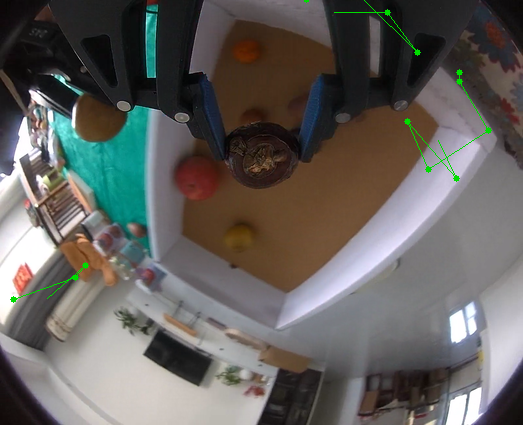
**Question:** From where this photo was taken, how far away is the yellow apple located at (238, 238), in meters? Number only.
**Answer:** 0.339

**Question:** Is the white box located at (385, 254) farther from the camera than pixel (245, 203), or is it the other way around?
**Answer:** pixel (245, 203)

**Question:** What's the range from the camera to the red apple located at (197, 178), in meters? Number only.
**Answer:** 0.281

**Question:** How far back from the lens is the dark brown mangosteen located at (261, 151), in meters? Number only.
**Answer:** 0.113

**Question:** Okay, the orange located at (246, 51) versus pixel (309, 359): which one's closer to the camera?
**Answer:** orange located at (246, 51)

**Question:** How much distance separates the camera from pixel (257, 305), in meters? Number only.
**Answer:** 0.400

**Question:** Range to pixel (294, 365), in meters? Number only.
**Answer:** 2.104

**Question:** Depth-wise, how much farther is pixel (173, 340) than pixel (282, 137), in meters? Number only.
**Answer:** 2.060

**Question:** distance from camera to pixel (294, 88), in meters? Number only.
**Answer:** 0.209

